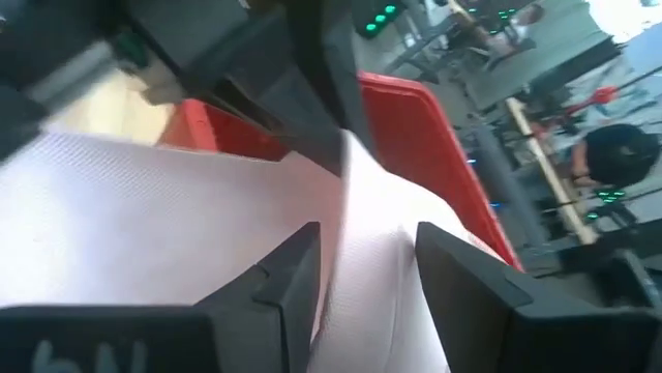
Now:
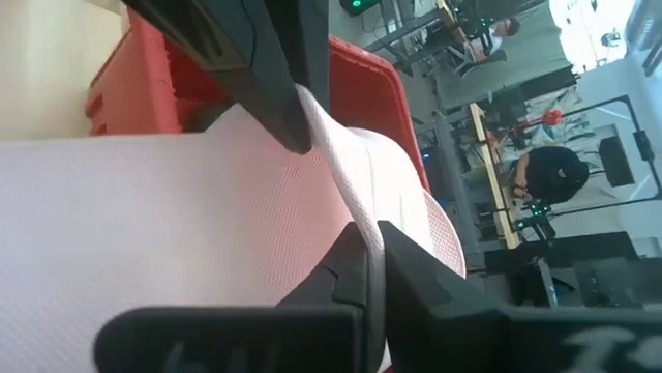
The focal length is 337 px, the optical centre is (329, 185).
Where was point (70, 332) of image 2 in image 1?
out of view
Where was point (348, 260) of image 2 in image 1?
on the gripper
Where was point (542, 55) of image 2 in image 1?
[575, 33]
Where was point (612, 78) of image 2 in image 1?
out of view
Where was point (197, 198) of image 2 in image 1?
hidden
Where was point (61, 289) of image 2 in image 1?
out of view
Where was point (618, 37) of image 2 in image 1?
out of view
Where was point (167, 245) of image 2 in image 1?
hidden
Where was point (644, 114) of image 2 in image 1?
out of view
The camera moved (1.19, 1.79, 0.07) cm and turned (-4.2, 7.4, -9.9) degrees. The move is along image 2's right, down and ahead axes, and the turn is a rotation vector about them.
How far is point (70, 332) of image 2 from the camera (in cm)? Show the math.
In image 1: out of view, so can't triangulate
Estimated depth ≈ 11.3 cm
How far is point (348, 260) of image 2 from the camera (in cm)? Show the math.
In image 1: it moves with the camera, so can't triangulate
Estimated depth ≈ 7.5 cm
